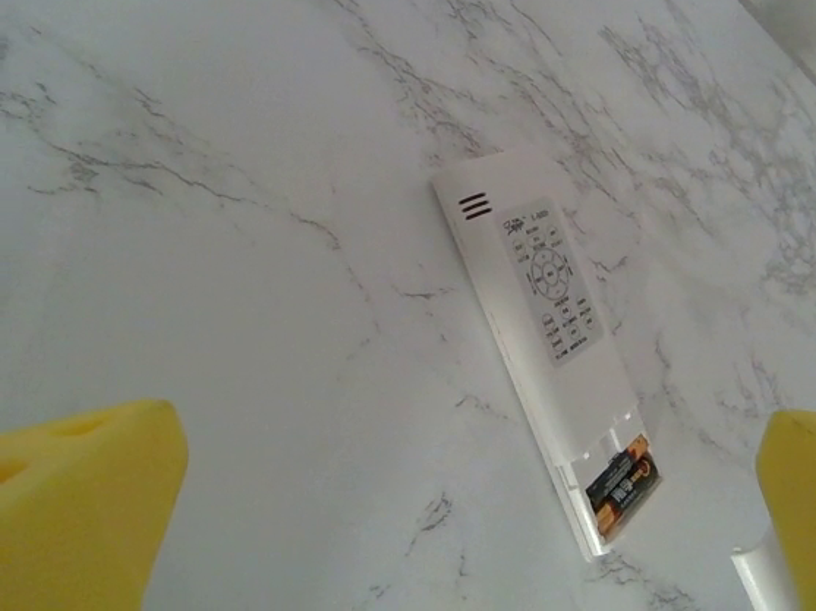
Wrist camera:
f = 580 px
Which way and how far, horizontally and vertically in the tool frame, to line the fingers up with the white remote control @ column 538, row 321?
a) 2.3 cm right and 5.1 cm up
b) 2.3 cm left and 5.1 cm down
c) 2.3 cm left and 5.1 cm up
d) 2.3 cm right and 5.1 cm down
d)
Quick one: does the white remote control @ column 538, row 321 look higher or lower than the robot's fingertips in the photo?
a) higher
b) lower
a)
